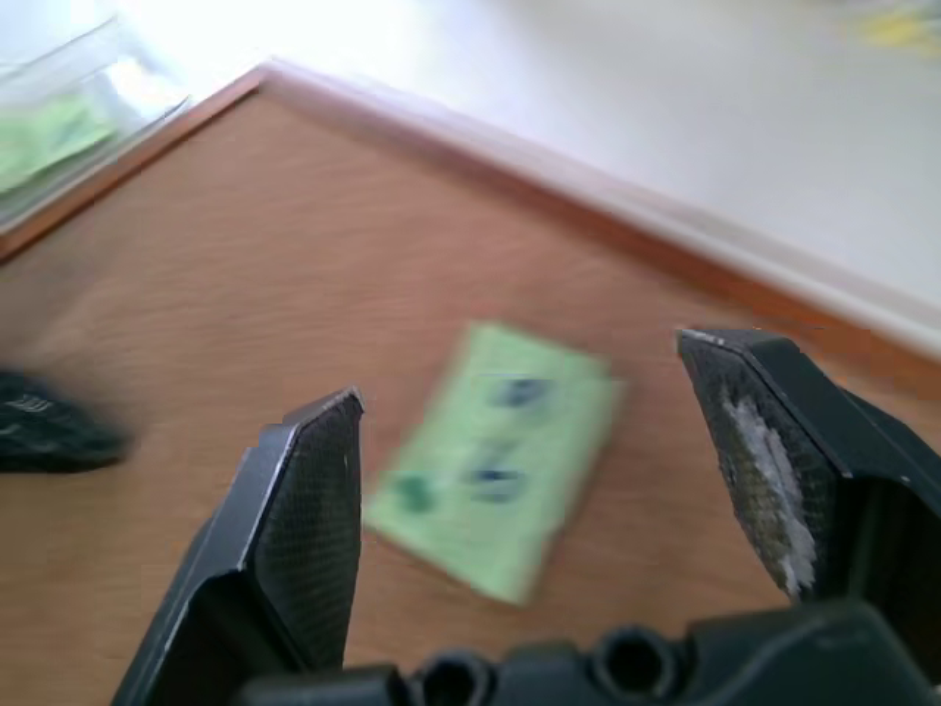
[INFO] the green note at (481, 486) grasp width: 5 centimeters.
